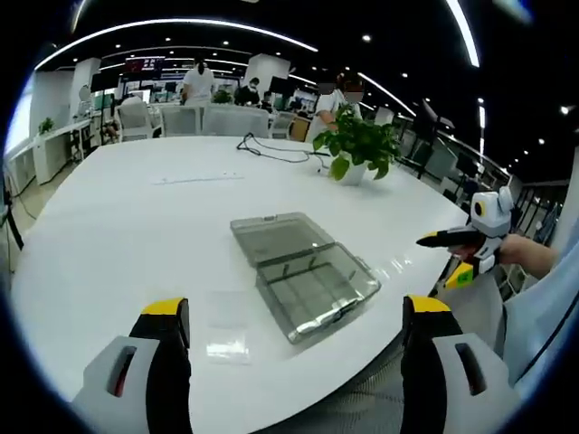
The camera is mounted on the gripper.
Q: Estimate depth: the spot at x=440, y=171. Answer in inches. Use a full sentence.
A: In this image, the depth of the spot at x=440, y=171 is roughly 158.9 inches.
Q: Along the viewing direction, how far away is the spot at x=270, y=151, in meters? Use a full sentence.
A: In camera coordinates, the spot at x=270, y=151 has a depth of 0.908 meters.
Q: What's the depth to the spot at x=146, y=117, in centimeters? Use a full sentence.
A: The spot at x=146, y=117 is at a depth of 122.8 centimeters.
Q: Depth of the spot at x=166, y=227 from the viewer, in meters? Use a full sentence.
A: Measured from the camera, the spot at x=166, y=227 is 0.311 meters away.
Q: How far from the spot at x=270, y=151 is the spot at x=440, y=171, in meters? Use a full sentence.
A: The distance from the spot at x=440, y=171 to the spot at x=270, y=151 is 5.272 meters.
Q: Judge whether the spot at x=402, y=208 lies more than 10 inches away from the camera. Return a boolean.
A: True
